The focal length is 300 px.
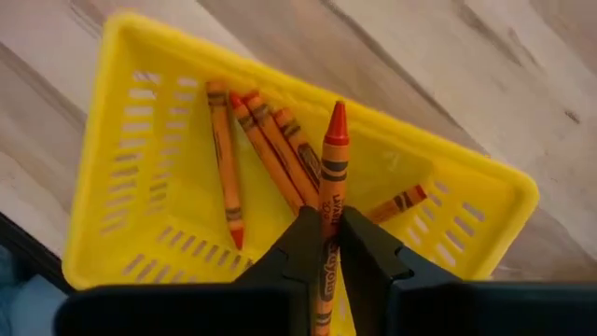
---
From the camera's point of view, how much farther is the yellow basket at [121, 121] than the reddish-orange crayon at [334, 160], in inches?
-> 0.9 inches.
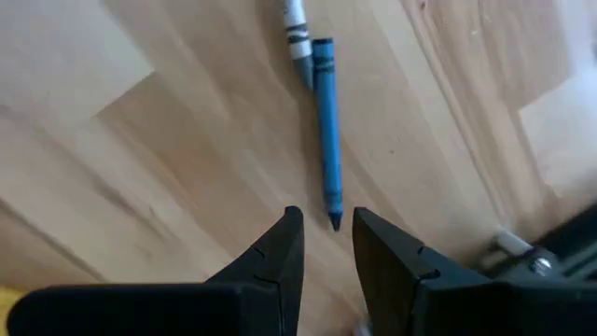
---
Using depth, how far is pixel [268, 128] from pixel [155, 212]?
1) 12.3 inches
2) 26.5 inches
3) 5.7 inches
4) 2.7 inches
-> 4) 2.7 inches
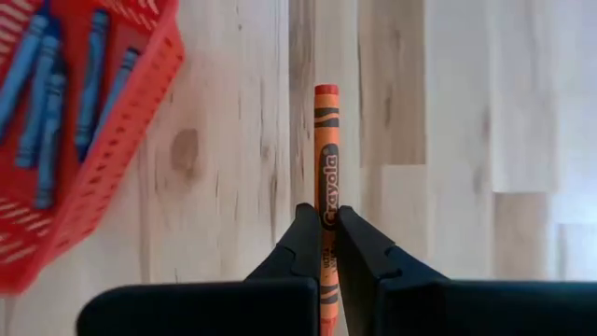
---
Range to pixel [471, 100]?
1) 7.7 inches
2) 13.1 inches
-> 1) 7.7 inches
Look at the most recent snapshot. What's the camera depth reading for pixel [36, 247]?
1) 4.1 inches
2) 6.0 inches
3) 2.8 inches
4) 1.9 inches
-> 2) 6.0 inches
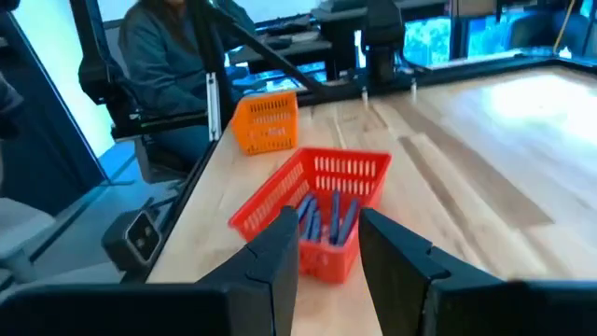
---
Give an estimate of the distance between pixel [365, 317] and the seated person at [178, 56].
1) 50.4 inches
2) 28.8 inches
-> 1) 50.4 inches
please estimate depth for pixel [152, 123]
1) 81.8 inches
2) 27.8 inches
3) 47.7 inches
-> 2) 27.8 inches
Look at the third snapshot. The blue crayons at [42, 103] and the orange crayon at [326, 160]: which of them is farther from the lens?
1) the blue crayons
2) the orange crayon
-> 1) the blue crayons
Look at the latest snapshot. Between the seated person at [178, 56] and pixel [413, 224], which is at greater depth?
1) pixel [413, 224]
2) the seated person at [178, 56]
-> 2) the seated person at [178, 56]
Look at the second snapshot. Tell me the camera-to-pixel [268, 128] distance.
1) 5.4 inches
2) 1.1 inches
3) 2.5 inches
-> 1) 5.4 inches
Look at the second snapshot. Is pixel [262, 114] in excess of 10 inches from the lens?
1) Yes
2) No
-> 2) No
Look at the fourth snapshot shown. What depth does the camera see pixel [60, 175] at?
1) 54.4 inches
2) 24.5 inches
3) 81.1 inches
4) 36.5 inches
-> 3) 81.1 inches
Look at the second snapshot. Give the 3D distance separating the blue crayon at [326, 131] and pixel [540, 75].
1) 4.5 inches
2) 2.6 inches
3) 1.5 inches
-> 1) 4.5 inches
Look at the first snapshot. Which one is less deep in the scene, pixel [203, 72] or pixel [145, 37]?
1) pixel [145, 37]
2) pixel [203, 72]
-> 1) pixel [145, 37]
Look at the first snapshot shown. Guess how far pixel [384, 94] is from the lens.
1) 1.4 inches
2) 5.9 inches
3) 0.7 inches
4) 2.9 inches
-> 2) 5.9 inches
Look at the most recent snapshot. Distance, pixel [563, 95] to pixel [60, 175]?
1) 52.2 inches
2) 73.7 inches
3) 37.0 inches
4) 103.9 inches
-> 4) 103.9 inches
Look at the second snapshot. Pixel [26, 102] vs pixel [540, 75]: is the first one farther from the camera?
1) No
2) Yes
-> 1) No
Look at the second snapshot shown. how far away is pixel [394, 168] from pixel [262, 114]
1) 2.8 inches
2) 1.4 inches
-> 1) 2.8 inches
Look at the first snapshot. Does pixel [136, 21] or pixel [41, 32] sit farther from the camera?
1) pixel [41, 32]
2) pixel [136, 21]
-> 1) pixel [41, 32]
